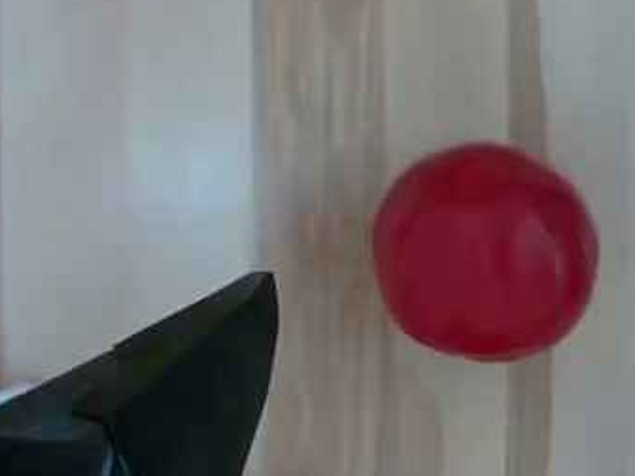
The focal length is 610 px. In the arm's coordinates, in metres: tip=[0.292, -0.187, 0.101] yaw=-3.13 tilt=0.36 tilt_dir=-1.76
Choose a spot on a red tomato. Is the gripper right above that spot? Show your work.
Red tomato: at (484, 250)
Where the gripper would land: (431, 267)
Gap right in the image ≈ 0.014 m
Gap up in the image ≈ 0.005 m
Image right, in the arm's axes = (cos(yaw), sin(yaw)) = (cos(-3.13), sin(-3.13)) = (-1.000, -0.012)
Image up, in the arm's axes = (-sin(yaw), cos(yaw)) = (0.012, -1.000)
Move = gap right · image right + gap up · image up = 0.014 · (-1.000, -0.012) + 0.005 · (0.012, -1.000) = (-0.014, -0.005) m
Goal = tip + move = (0.292, -0.187) + (-0.014, -0.005) = (0.278, -0.192) m
Length of the move = √((-0.014)² + (-0.005)²) = 0.015 m
Lined up (within 0.02 m)? 0.015 < 0.02, so yes
